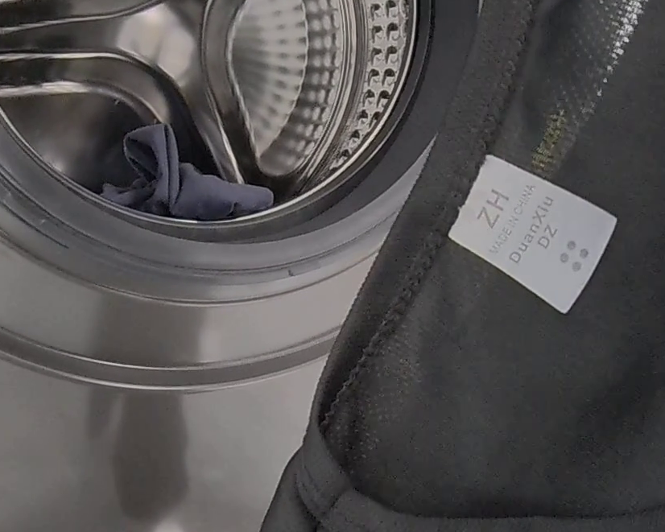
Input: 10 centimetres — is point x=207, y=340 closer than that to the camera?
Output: No
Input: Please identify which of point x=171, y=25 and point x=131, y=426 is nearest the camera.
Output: Point x=131, y=426
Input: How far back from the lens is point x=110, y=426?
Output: 22.0 centimetres
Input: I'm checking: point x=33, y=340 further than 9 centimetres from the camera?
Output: Yes
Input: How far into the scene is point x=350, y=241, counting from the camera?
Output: 26.5 centimetres
